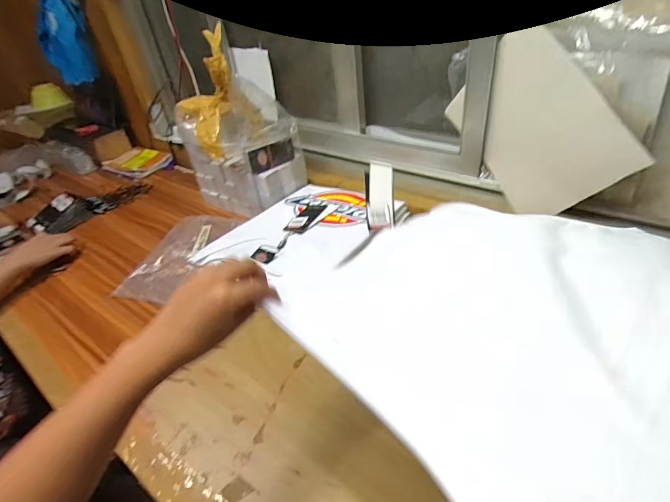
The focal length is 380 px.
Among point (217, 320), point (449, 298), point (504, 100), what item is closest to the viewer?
point (217, 320)

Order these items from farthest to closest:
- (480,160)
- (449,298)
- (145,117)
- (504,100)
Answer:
1. (145,117)
2. (480,160)
3. (504,100)
4. (449,298)

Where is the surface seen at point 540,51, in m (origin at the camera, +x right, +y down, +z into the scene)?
(0.293, -0.285, 0.548)

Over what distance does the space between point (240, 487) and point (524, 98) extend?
0.67 m

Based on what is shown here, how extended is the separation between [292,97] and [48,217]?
69.2 centimetres

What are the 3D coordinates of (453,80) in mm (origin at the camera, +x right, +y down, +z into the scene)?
(211, -304, 684)

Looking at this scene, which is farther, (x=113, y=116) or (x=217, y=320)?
(x=113, y=116)

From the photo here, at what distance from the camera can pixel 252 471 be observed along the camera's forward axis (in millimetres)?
457

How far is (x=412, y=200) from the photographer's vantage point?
832mm

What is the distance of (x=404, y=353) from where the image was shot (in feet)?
1.13

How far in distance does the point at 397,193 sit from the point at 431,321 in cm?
50.5

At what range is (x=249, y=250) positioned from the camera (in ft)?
2.23

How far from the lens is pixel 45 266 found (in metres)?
0.84

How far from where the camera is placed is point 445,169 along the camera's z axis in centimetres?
77.3

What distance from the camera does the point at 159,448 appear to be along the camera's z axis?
490mm

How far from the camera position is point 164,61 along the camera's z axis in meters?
1.19

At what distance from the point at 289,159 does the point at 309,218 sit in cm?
16.8

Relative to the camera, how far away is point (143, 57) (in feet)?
3.86

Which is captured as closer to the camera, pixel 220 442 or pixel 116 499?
pixel 220 442

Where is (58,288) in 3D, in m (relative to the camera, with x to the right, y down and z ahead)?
(-0.600, 0.080, 0.830)

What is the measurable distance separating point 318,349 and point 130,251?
0.75 meters

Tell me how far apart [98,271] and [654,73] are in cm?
103.9
